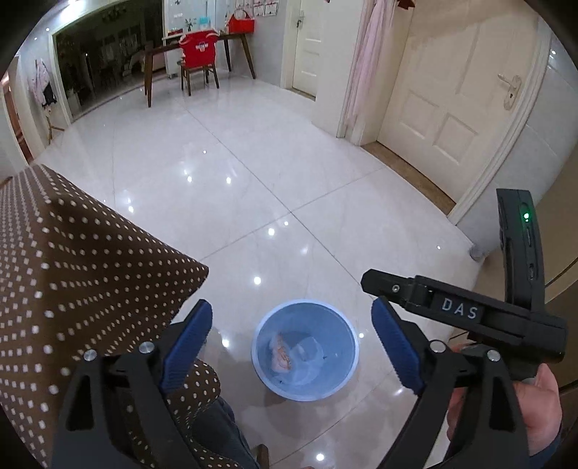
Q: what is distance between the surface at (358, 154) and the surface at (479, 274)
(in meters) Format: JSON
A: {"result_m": 1.12}
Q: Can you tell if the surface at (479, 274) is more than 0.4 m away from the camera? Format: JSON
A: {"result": true}
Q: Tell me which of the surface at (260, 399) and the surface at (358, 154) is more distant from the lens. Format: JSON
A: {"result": "surface at (358, 154)"}
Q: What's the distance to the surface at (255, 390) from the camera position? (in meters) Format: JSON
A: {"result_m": 0.60}
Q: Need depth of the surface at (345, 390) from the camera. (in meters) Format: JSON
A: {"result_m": 0.62}
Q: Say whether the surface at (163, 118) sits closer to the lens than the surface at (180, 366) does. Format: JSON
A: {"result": false}
